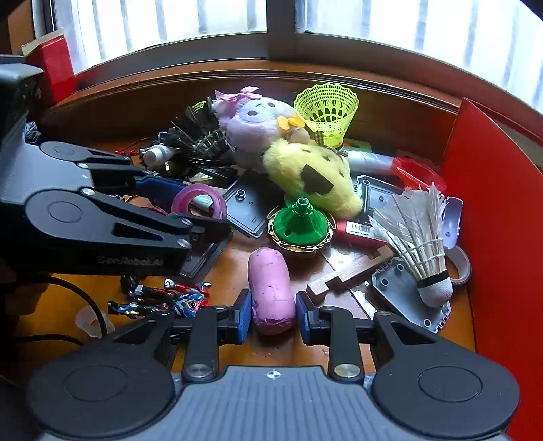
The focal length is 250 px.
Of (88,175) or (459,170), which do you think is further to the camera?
(459,170)

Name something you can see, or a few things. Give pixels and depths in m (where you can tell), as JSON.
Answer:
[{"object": "red box wall", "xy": [492, 220]}, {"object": "pink oblong eraser-like block", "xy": [272, 288], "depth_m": 0.149}]

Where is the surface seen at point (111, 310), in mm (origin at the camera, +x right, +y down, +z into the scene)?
(-120, 55, 152)

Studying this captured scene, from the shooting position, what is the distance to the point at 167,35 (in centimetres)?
42.8

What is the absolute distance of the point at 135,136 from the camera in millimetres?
366

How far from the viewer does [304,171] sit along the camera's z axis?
19.6 cm

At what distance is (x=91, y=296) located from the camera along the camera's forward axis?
0.565 ft

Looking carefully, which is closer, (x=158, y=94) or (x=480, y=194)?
(x=480, y=194)

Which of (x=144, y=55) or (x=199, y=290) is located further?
(x=144, y=55)

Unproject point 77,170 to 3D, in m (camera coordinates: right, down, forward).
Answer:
(-0.123, -0.041, 0.117)

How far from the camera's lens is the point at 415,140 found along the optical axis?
0.911 feet

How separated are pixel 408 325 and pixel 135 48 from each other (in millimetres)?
775

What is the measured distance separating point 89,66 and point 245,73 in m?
0.660

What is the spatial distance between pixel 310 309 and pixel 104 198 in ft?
0.386

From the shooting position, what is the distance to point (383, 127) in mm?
280

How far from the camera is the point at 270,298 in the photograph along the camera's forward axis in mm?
144

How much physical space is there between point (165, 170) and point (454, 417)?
0.292 metres

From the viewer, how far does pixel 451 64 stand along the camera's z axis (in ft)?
0.840
